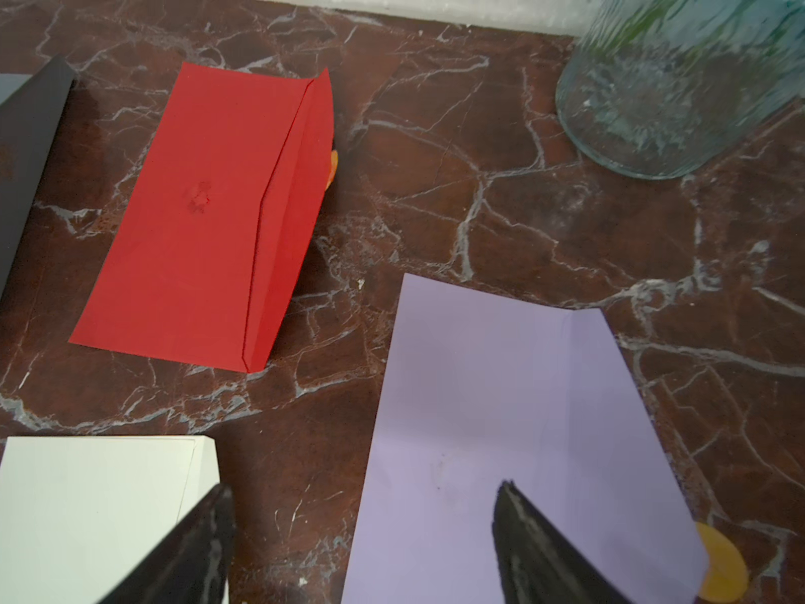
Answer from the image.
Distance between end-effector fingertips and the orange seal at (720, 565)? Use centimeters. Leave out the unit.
23
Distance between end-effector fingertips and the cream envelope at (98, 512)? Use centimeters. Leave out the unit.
18
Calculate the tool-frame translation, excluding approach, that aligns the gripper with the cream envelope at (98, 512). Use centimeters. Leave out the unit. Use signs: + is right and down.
-14, 9
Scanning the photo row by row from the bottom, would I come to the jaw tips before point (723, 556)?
no
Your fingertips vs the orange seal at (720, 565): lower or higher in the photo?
higher
